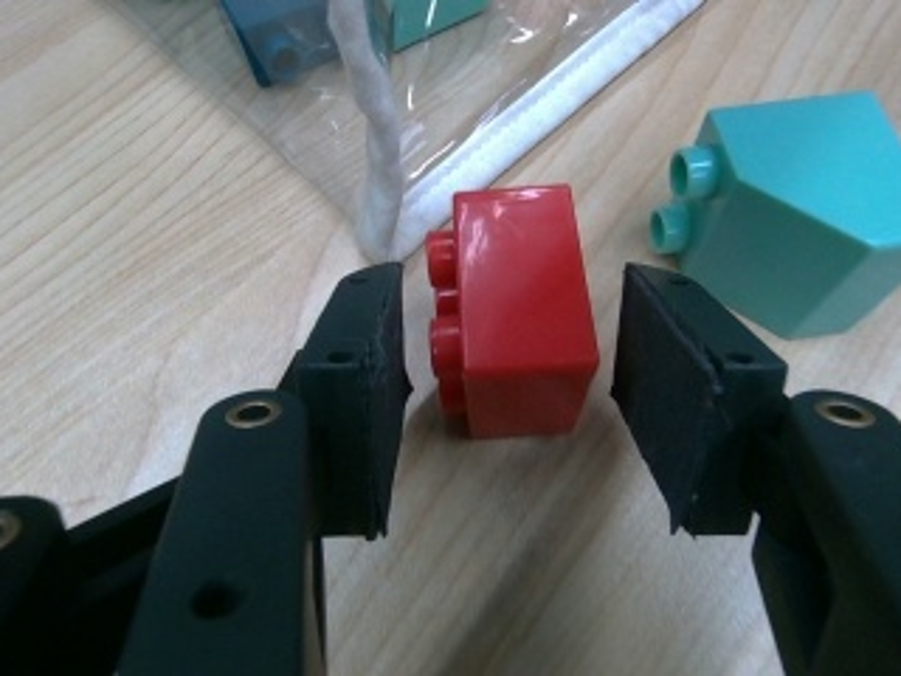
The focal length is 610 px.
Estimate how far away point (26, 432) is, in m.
0.115
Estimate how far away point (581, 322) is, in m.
0.085
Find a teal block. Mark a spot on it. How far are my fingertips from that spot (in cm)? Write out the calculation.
Where the fingertips would meet: at (502, 311), depth ≈ 10.8 cm
Teal block: at (801, 226), depth ≈ 9.6 cm
Ahead = object depth - fingertip depth = 9.6 - 10.8 = -1.2 cm
Right of the fingertips ≈ 4.6 cm
Down from the fingertips ≈ -1.3 cm
Straight-line distance = sqrt(ahead^2 + right^2 + down^2) = sqrt((-1.2)^2 + 4.6^2 + (-1.3)^2) = 4.9 cm
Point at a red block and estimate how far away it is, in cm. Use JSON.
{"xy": [513, 356], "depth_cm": 8.4}
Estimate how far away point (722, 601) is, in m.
0.099
